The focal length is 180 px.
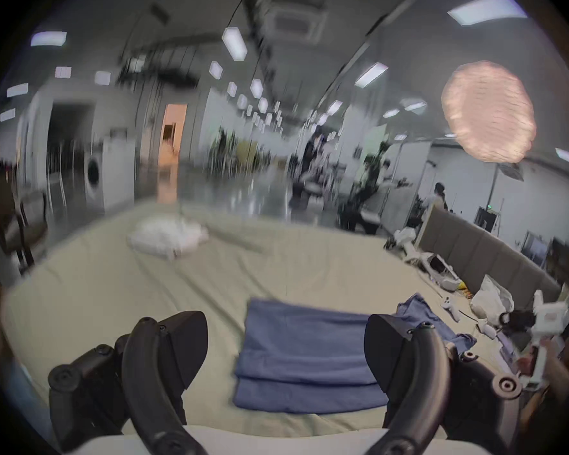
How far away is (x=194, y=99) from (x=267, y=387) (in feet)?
25.783

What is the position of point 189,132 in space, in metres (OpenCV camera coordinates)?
(-3.551, -3.579, 5.631)

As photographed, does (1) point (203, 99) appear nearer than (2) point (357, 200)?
No

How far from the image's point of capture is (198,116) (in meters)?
5.486

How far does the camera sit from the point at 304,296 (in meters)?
0.506

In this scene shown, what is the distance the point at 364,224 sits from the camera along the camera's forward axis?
268.3 centimetres

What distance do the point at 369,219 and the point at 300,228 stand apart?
6.658ft

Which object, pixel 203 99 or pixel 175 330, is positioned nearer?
pixel 175 330

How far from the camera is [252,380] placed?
245 mm

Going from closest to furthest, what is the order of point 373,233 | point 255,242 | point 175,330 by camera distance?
point 175,330 → point 255,242 → point 373,233

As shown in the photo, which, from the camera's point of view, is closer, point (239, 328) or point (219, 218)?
point (239, 328)

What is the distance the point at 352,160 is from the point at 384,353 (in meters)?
6.364

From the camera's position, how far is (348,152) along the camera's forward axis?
18.024 ft

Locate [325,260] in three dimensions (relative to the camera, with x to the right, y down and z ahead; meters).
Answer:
(0.172, 0.138, 0.737)

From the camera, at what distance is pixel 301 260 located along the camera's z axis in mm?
694

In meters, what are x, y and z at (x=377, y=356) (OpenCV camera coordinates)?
(0.050, 0.069, 0.073)

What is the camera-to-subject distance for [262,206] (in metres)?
3.164

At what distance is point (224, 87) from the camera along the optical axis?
535.9 cm

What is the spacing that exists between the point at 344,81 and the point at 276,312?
7.685 meters

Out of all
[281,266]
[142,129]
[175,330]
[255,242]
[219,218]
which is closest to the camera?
[175,330]

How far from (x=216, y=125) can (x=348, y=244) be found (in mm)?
6884

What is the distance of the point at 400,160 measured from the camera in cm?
294.4

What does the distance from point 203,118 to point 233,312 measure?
24.092 feet
